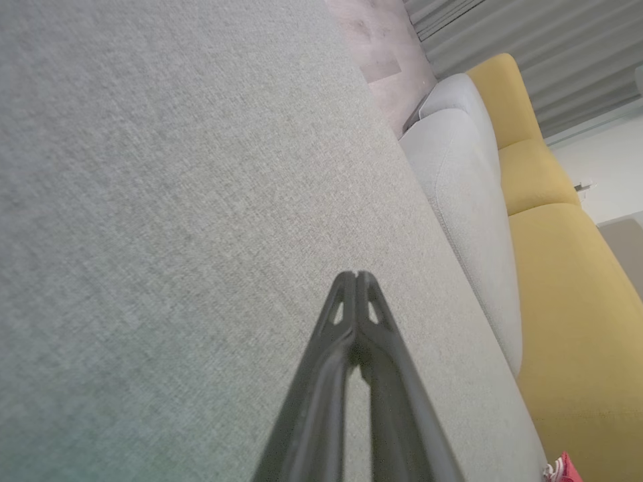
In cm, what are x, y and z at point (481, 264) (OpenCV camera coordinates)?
(33.3, 4.8, 65.3)

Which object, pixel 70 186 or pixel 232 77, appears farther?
pixel 232 77

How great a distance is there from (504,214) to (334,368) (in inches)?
49.59

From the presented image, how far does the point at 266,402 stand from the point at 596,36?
12.902 ft

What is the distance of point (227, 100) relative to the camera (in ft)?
0.56

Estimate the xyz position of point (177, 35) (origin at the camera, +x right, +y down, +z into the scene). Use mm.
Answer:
(-68, -97, 162)

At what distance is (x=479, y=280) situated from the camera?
64.4cm

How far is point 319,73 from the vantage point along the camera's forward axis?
0.26 meters

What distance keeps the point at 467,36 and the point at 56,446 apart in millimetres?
3826

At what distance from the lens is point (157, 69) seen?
14.8 cm

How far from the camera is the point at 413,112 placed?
2055 millimetres

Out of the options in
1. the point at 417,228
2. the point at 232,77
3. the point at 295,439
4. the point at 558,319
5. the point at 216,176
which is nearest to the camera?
the point at 295,439

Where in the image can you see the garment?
(563, 468)

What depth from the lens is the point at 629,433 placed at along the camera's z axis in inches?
23.71

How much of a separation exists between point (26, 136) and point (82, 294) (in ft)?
0.17

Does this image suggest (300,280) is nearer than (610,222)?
Yes

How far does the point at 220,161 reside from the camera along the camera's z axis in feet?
0.51

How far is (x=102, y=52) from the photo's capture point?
0.13m
